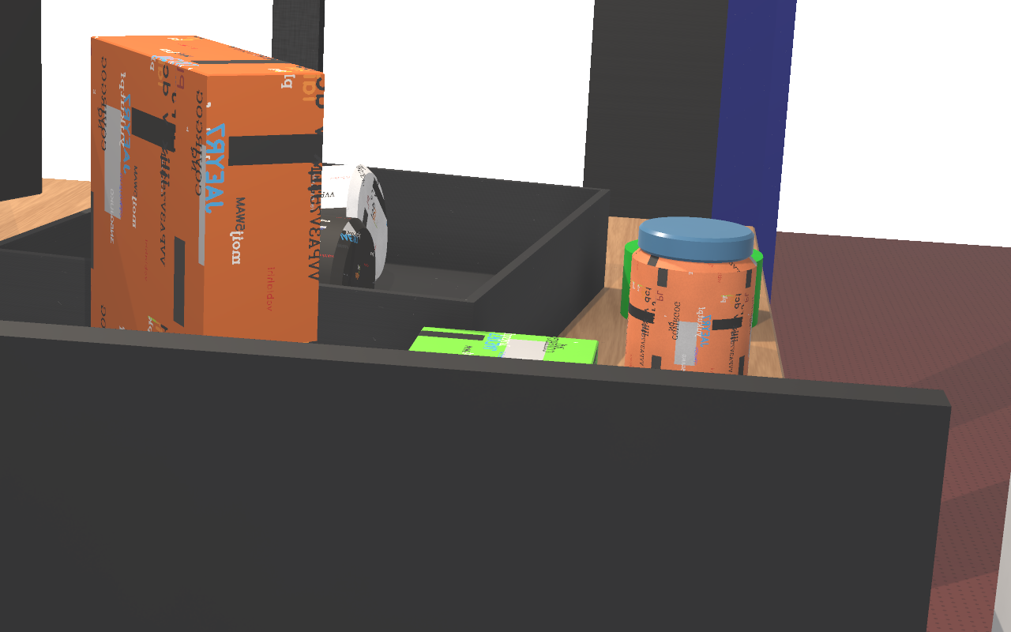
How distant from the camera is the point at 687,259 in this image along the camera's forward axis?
1.135m

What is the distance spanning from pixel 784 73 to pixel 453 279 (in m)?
1.749

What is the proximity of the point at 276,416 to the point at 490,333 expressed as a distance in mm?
410

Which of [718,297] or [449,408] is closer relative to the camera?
[449,408]

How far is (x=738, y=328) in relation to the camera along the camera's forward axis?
1151 mm

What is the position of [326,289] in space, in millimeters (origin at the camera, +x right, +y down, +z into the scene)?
(-100, -15, 1068)

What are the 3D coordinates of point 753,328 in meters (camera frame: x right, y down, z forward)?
(0.175, 0.009, 1.342)

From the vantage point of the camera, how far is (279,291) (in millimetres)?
931

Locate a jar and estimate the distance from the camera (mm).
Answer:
(691,296), 1136 mm

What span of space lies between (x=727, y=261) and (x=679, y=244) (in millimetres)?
32

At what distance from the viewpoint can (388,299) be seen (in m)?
1.061

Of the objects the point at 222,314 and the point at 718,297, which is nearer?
the point at 222,314

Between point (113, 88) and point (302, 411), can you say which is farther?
point (113, 88)

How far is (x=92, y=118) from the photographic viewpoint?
3.383 ft

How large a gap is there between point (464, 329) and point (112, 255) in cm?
19.5

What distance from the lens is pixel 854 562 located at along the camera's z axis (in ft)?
2.086

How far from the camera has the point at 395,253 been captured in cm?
147.3

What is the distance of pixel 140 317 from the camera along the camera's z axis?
99.1 cm
